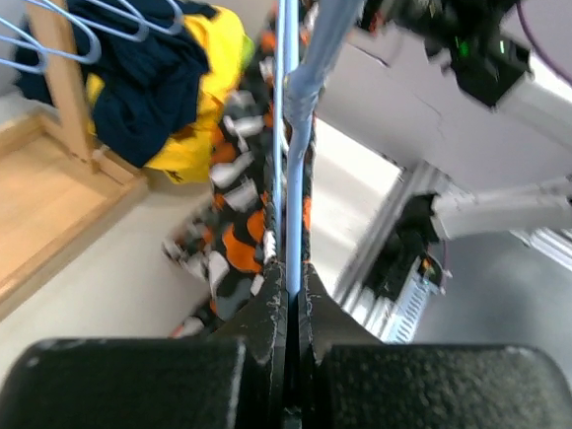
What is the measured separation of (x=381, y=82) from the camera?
0.880 m

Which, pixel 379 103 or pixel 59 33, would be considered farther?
pixel 379 103

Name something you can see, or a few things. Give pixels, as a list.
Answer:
- blue rod (292, 182)

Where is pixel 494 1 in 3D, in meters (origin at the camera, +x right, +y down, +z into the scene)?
(0.223, -0.227, 0.406)

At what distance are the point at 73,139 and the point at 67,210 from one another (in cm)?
11.6

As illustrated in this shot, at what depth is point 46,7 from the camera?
45.6cm

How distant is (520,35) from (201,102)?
57.1 centimetres

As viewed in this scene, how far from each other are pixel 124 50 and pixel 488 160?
0.767 metres

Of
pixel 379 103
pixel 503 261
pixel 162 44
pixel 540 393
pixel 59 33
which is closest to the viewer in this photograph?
pixel 540 393

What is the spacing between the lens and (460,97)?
32.00 inches

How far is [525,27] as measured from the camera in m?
0.636

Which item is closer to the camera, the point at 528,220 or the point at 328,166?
the point at 528,220

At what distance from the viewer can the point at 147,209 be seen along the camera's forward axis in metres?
0.678

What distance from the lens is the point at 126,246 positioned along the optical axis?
2.063 ft

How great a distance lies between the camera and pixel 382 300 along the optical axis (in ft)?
2.231

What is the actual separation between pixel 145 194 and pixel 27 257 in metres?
0.200

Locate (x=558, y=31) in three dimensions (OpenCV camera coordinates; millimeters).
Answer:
(467, -314, 647)

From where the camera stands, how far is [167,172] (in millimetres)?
658
